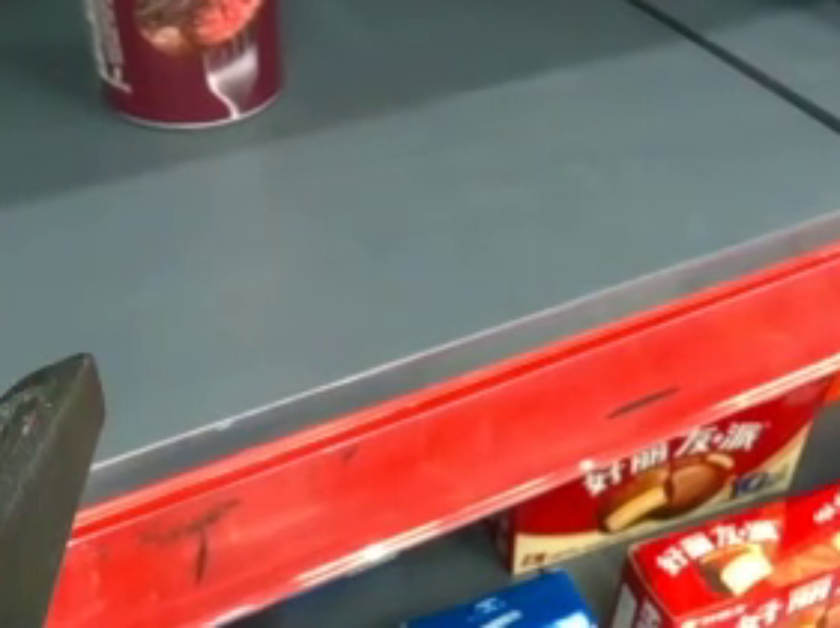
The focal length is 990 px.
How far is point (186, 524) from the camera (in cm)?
22.2
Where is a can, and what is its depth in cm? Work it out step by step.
Position in the image: (174, 1)
Edge pixels: (87, 14), (275, 10)
Apparent size = sqrt((275 - 87)**2 + (14 - 10)**2) = 188 px
Actual size ~ 5.6 cm
Distance from the camera = focal length * actual size / apparent size = 990 * 5.6 / 188 = 29.5 cm
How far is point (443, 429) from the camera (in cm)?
24.4
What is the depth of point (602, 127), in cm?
32.4
